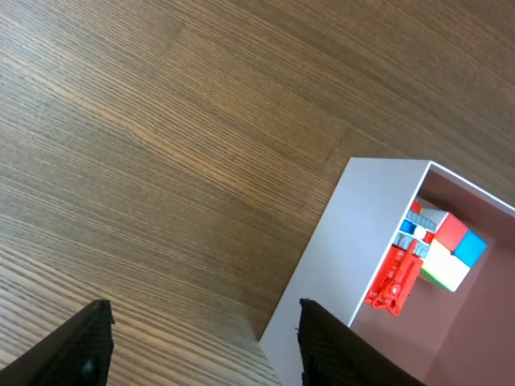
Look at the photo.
left or right to line up w/ the cube at pixel [472, 246]? Answer in a sentence. To line up with the cube at pixel [472, 246], the gripper must shift right.
Tell me how much farther the gripper must advance to line up with the cube at pixel [472, 246]. Answer in a sentence. The forward distance from the fingertips along the tool axis to the cube at pixel [472, 246] is 6.6 inches.
